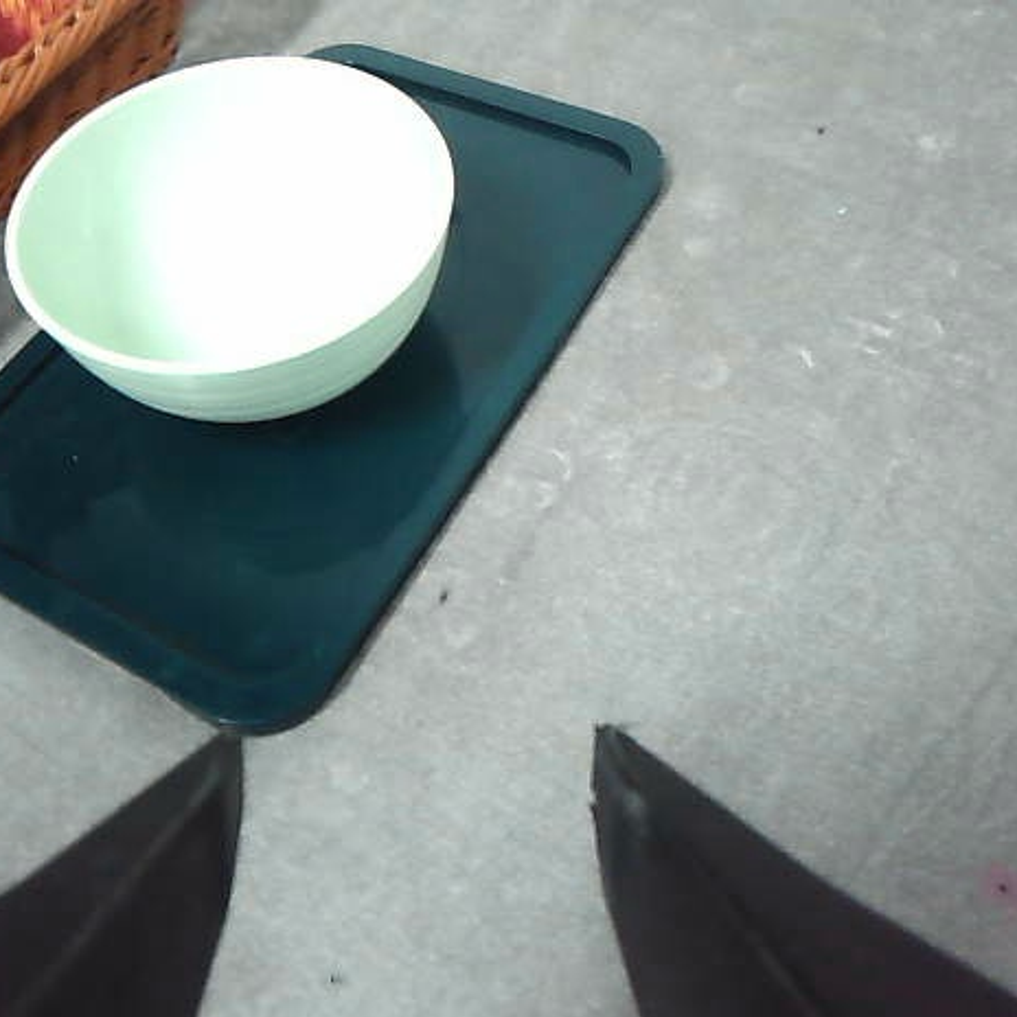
Test: the pale green bowl @ (226, 240) width greater than 0.087 m?
[1] Yes [2] No
1

How far is it from the pale green bowl @ (226, 240) over to the dark tray @ (222, 557)?
[1] 0.493 m [2] 0.061 m [3] 0.245 m [4] 0.122 m
4

When you look at this photo, can you tell me which of the two, the dark tray @ (222, 557) or the pale green bowl @ (226, 240), is positioned farther away from the camera that took it?
[1] the pale green bowl [2] the dark tray
1

